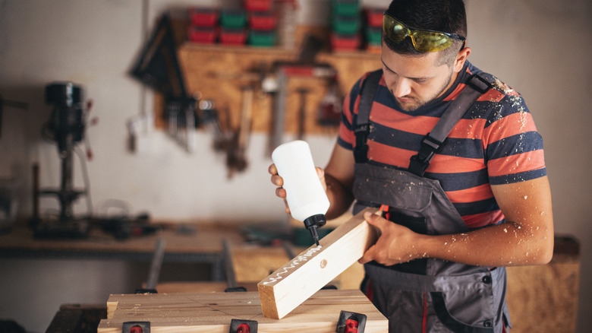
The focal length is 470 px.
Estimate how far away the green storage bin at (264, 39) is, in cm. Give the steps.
Endpoints: (247, 38), (277, 39)
Actual size ≈ 21.8 cm
Apparent size = sqrt((277 - 247)^2 + (39 - 38)^2) = 30 px
Depth = focal length * actual size / apparent size = 470 * 21.8 / 30 = 341.5 cm
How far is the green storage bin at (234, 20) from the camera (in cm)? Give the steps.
Endpoints: (219, 19), (246, 19)
Actual size ≈ 19.9 cm
Apparent size = 246 - 219 = 27 px
Depth = focal length * actual size / apparent size = 470 * 19.9 / 27 = 346.4 cm
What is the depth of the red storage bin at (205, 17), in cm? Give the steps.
Endpoints: (188, 16), (219, 17)
Actual size ≈ 21.6 cm
Apparent size = sqrt((219 - 188)^2 + (17 - 16)^2) = 31 px
Depth = focal length * actual size / apparent size = 470 * 21.6 / 31 = 327.5 cm
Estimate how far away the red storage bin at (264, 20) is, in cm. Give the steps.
Endpoints: (248, 21), (277, 21)
Actual size ≈ 21.3 cm
Apparent size = 277 - 248 = 29 px
Depth = focal length * actual size / apparent size = 470 * 21.3 / 29 = 345.2 cm
